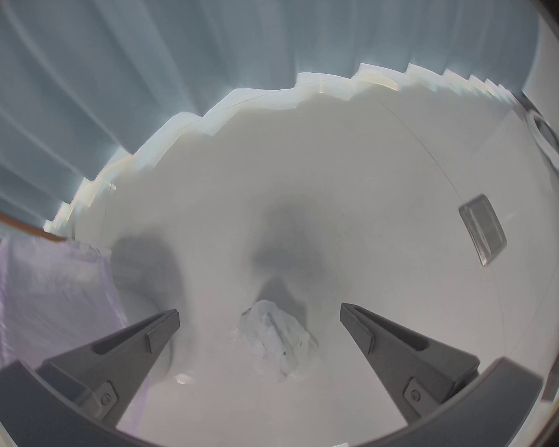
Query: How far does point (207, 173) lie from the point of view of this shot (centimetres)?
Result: 33.9 centimetres.
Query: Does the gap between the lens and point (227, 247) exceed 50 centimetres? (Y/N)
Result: N.
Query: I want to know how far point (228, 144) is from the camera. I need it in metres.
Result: 0.362 metres.
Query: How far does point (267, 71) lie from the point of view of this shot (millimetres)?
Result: 335 millimetres.
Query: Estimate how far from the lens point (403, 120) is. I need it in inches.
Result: 13.2 inches.
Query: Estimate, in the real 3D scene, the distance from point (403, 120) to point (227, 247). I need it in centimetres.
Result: 47.8 centimetres.
